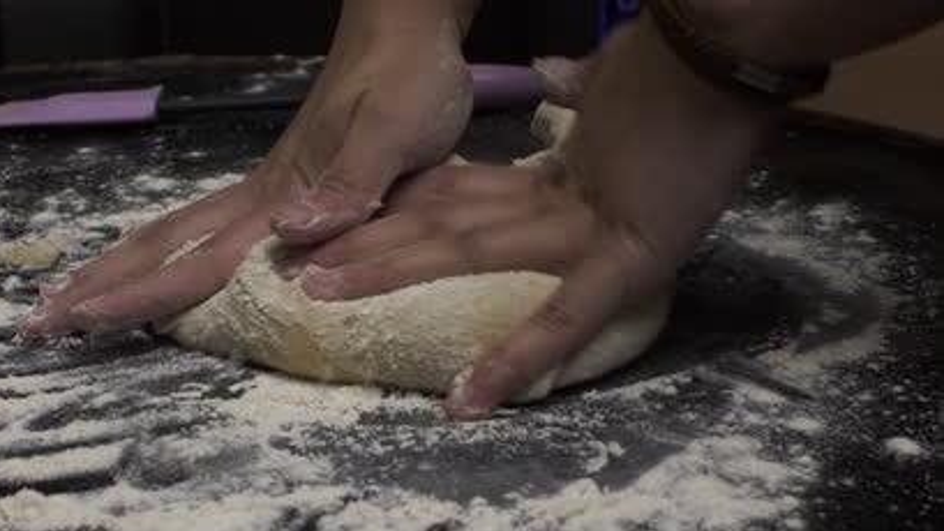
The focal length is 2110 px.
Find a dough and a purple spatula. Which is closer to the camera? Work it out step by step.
Dough: at (393, 328), depth ≈ 73.4 cm
Purple spatula: at (162, 107), depth ≈ 107.1 cm
Compare the depths: 73.4 < 107.1
Closer: dough
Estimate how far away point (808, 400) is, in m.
0.729
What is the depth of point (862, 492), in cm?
66.6
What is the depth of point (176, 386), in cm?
74.8
